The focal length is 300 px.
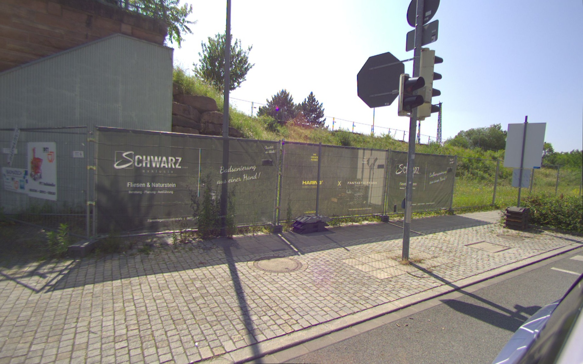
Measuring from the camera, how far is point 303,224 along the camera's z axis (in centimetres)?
676

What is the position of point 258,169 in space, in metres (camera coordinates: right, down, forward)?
(-0.61, -0.19, 6.36)

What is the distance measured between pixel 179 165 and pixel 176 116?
5.03 m

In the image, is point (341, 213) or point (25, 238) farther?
point (341, 213)

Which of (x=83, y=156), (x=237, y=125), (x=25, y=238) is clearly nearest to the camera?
(x=83, y=156)

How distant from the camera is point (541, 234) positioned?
7427 millimetres

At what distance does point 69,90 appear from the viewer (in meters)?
7.67

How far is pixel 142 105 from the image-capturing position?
8.72 meters

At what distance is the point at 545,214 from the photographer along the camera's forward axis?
8440 mm

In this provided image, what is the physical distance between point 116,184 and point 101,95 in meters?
4.31

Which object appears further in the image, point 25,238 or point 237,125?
point 237,125

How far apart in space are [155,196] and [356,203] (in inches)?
195

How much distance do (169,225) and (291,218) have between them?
8.74 feet

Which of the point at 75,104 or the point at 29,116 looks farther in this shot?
the point at 75,104

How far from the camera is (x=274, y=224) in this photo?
6.72 m

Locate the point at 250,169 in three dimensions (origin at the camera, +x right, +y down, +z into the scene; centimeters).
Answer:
(-78, -18, 627)

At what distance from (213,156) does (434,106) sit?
410 cm

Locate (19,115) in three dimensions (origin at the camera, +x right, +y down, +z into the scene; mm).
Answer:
(-6313, -1426, 7093)

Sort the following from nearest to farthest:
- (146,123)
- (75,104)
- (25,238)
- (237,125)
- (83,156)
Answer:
(83,156)
(25,238)
(75,104)
(146,123)
(237,125)

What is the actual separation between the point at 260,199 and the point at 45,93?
19.5 feet

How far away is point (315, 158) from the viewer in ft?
23.6

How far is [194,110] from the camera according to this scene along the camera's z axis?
10854mm

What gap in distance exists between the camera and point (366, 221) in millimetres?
8281
